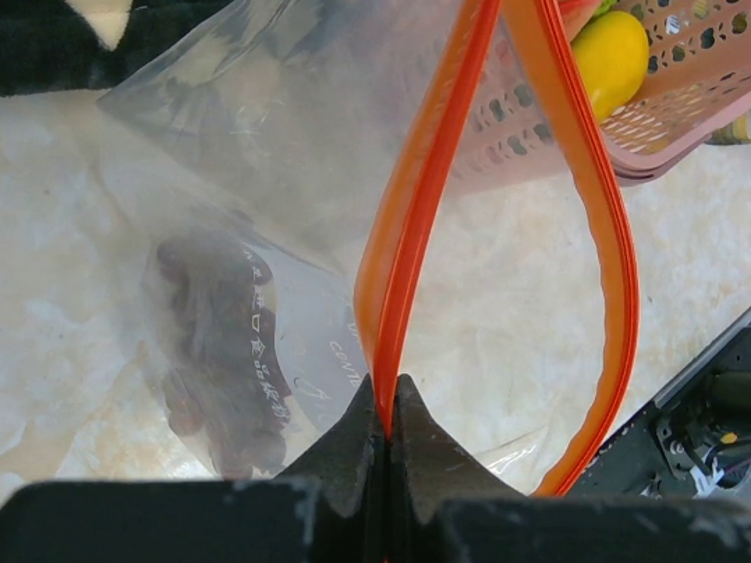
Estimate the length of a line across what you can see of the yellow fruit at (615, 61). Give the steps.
Real size ~ 6.8 cm
Opposite edges: (599, 17), (629, 98)
Apparent size = sqrt((629 - 599)**2 + (98 - 17)**2) = 86 px
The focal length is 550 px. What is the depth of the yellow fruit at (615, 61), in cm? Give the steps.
Distance from the camera = focal length * real size / apparent size = 550 * 6.8 / 86 = 43.5 cm
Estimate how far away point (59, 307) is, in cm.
30.1
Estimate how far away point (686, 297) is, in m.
0.56
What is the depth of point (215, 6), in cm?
27.0
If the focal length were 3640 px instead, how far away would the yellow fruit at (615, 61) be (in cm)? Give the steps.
Distance from the camera = focal length * real size / apparent size = 3640 * 6.8 / 86 = 287.8 cm
